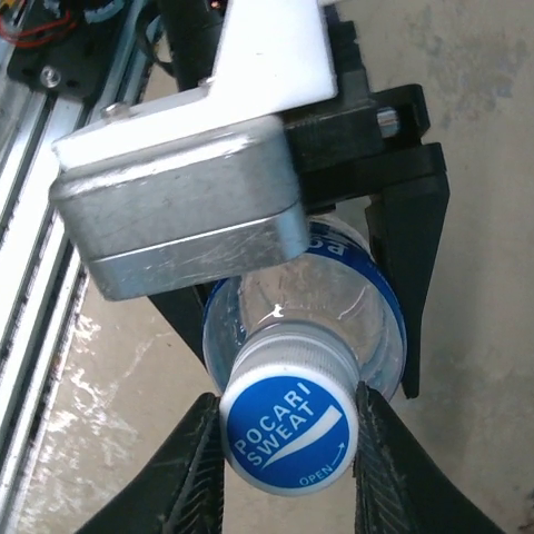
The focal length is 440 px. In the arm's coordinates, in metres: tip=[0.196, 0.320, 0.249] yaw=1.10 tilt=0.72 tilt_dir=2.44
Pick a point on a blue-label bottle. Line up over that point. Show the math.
Blue-label bottle: pixel (312, 292)
Spot straight below the gripper: (290, 413)
Error right in the picture ≈ 0.010 m
Error up in the picture ≈ 0.030 m
Picture right, in the arm's axes = (cos(yaw), sin(yaw)) = (cos(1.10), sin(1.10)) = (0.454, 0.891)
Picture up, in the arm's axes = (-sin(yaw), cos(yaw)) = (-0.891, 0.454)
Move = error right × picture right + error up × picture up = 0.010 × (0.454, 0.891) + 0.030 × (-0.891, 0.454) = (-0.022, 0.023) m
Target = tip + move = (0.196, 0.320) + (-0.022, 0.023) = (0.174, 0.343) m
Length of the move = √((-0.022)² + 0.023²) = 0.032 m
Lined up to begin with (within 0.02 m)? 0.032 ≥ 0.02, so no
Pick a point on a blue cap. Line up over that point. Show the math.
Blue cap: pixel (289, 431)
Spot straight below the gripper: (290, 413)
Error right in the picture ≈ -0.002 m
Error up in the picture ≈ -0.002 m
Picture right, in the arm's axes = (cos(yaw), sin(yaw)) = (cos(1.10), sin(1.10)) = (0.454, 0.891)
Picture up, in the arm's axes = (-sin(yaw), cos(yaw)) = (-0.891, 0.454)
Move = error right × picture right + error up × picture up = -0.002 × (0.454, 0.891) + (-0.002) × (-0.891, 0.454) = (0.001, -0.003) m
Target = tip + move = (0.196, 0.320) + (0.001, -0.003) = (0.197, 0.317) m
Length of the move = √(0.001² + (-0.003)²) = 0.003 m
Lined up to begin with (within 0.02 m)? 0.003 < 0.02, so yes
